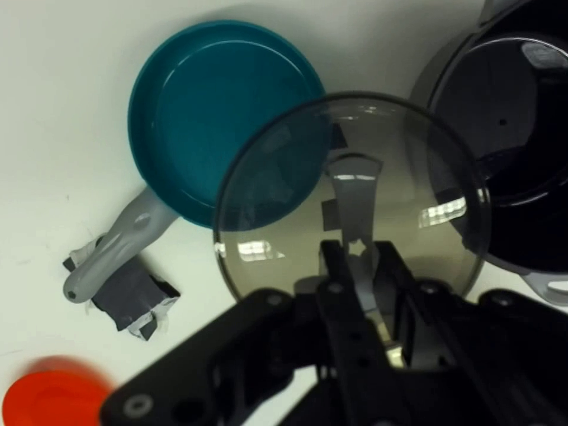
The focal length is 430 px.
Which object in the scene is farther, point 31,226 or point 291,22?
point 31,226

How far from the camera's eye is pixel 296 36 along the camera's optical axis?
0.242 meters

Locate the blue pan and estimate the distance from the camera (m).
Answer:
(225, 119), 0.256 m

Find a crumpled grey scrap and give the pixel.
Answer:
(130, 296)

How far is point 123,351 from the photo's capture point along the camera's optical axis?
31.6cm

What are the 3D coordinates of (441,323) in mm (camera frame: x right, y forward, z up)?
(37, 104, -26)

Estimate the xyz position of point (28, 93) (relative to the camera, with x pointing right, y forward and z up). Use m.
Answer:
(-0.159, 0.267, 0.075)

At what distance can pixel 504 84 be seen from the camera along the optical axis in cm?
23.5

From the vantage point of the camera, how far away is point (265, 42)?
23.7 cm

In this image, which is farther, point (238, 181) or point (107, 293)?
point (107, 293)

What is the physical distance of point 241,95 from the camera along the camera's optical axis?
25.1 centimetres

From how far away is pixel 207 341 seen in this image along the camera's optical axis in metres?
0.102

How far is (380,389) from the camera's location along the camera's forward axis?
0.265 ft

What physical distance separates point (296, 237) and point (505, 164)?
0.464 ft

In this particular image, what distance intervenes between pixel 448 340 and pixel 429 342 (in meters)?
0.011

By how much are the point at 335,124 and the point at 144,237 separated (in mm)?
147

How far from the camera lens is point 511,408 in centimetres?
7.5

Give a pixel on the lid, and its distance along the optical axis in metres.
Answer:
[397,195], 0.177 metres

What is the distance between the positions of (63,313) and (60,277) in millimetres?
29

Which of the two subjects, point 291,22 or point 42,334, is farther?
point 42,334
